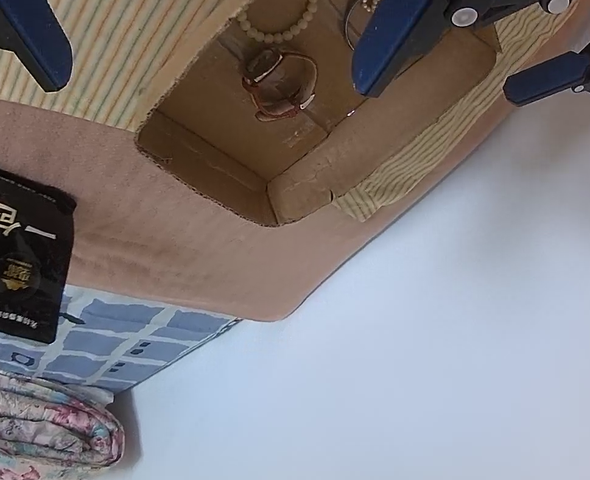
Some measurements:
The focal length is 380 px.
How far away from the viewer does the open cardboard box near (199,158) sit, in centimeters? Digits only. 29.7
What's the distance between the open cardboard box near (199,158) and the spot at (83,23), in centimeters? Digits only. 14.4
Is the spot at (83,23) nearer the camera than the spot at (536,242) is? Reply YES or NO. YES
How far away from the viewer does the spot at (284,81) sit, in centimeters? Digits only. 28.4
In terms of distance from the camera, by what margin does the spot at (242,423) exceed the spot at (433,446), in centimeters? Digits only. 24.5
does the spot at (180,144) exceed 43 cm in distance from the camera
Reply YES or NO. NO
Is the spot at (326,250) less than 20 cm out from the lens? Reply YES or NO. NO
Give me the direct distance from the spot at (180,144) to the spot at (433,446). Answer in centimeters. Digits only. 45.2
